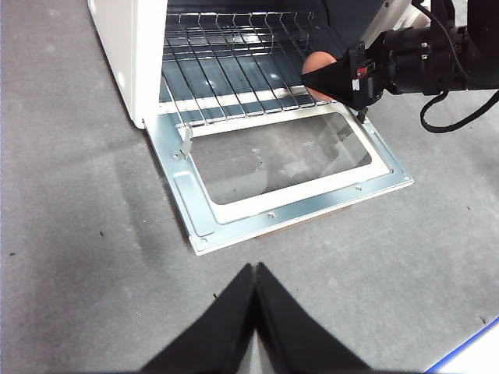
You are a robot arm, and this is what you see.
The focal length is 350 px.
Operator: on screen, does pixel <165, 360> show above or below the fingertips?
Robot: below
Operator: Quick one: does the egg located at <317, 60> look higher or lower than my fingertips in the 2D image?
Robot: higher
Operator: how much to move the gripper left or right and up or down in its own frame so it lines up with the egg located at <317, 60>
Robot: 3.0 inches right and 2.6 inches up
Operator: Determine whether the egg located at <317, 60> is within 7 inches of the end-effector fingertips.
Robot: no
